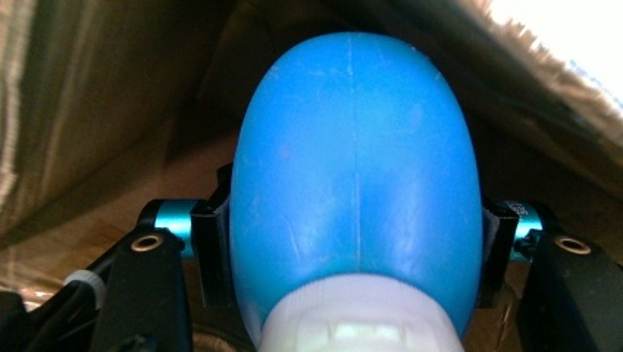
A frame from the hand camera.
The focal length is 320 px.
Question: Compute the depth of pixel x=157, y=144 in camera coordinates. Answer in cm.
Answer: About 14.2cm from the camera.

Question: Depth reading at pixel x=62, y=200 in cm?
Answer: Close to 9.1cm.

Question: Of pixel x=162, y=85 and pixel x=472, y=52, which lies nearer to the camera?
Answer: Pixel x=472, y=52 sits closer.

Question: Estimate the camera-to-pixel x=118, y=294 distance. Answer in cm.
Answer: Depth: 5.7cm.

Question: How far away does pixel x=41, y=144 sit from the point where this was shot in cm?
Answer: It's 6.7cm away.

